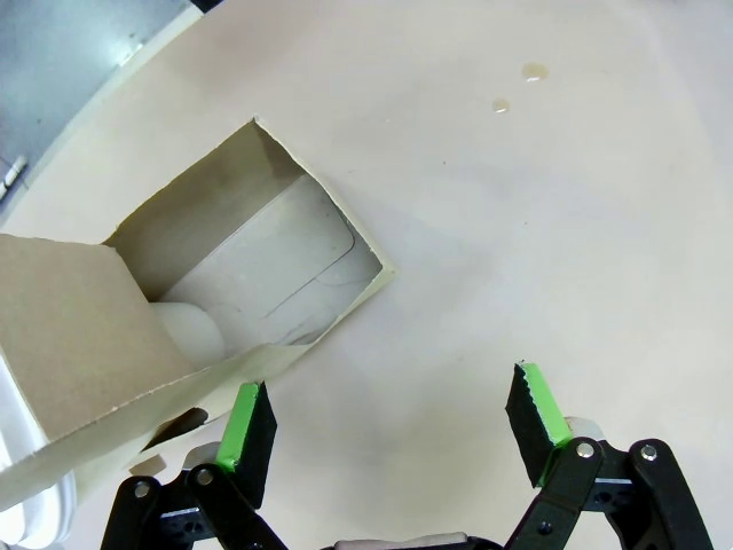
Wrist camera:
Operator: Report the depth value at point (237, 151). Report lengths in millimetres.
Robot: 192 mm
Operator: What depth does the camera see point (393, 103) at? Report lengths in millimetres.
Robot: 246 mm
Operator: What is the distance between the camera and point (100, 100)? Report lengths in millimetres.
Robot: 1323 mm
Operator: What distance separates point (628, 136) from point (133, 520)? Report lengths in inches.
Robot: 12 in
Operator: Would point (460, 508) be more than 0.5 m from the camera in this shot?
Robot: No
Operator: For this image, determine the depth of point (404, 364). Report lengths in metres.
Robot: 0.24 m
